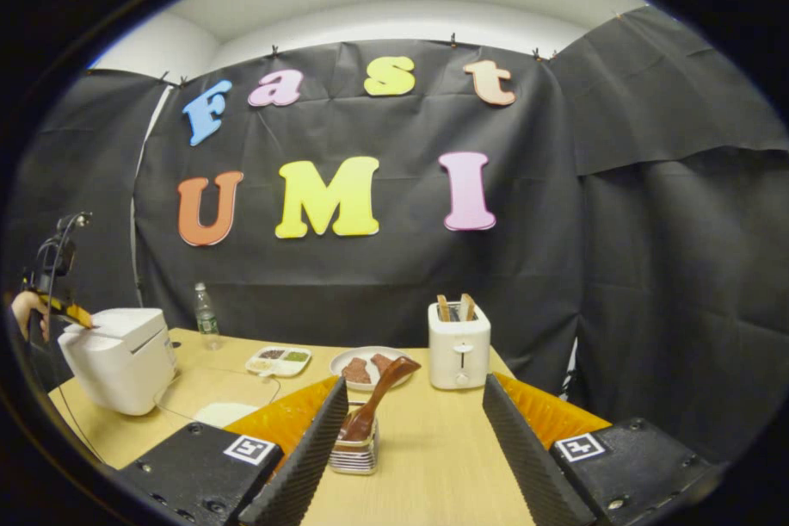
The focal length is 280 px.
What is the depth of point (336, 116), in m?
0.821
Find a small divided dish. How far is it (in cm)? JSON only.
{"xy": [277, 360], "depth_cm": 61.7}
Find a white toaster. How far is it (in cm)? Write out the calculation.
Position in the image: (457, 337)
Edges: (429, 346), (489, 346)
Apparent size = 489 - 429 = 60 px
Real size ~ 11.9 cm
Distance from the camera = focal length * real size / apparent size = 280 * 11.9 / 60 = 55.5 cm
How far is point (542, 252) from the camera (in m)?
0.891
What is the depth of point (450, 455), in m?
0.328
